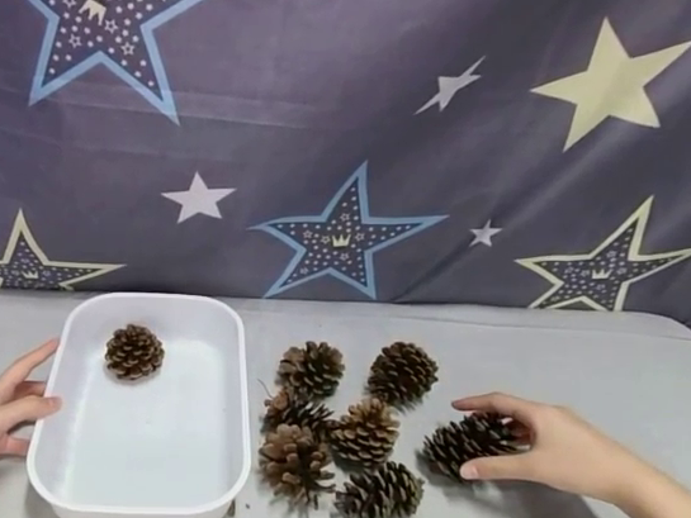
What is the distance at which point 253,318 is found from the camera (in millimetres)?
662

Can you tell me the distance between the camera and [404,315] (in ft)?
2.342

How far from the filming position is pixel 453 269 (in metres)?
0.701

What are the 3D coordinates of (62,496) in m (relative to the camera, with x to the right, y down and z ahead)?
(-0.205, 0.195, 0.410)

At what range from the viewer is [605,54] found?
58.0cm

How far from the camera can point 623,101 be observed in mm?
588

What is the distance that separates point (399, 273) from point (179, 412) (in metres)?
0.296

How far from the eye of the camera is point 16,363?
17.79 inches

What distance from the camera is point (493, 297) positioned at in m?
0.742

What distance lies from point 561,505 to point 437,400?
0.134 meters

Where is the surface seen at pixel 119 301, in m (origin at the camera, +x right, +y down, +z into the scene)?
(-0.215, 0.045, 0.561)

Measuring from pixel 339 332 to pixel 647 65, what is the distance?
36.9 cm

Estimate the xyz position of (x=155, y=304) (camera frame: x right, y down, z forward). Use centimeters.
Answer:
(-18.5, 5.0, 57.8)

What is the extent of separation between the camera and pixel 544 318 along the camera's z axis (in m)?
0.745

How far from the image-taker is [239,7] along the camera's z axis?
445 mm

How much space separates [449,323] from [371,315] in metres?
0.083

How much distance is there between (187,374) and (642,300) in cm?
52.0

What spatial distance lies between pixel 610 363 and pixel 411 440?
244 millimetres
